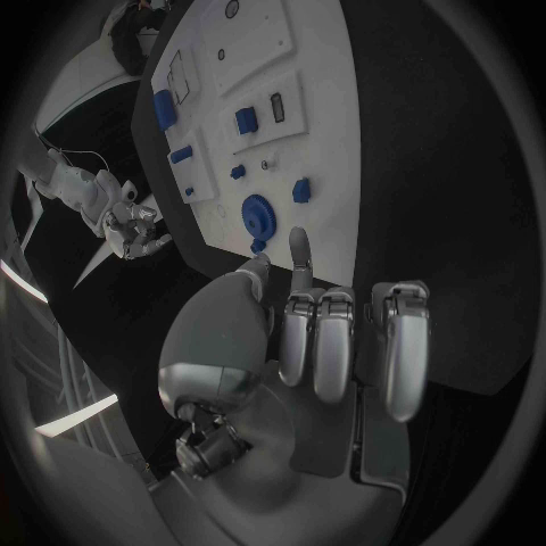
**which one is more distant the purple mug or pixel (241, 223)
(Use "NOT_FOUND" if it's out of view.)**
NOT_FOUND

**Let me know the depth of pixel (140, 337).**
1060mm

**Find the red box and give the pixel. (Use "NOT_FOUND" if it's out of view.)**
NOT_FOUND

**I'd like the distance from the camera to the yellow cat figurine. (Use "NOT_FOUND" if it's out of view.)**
NOT_FOUND

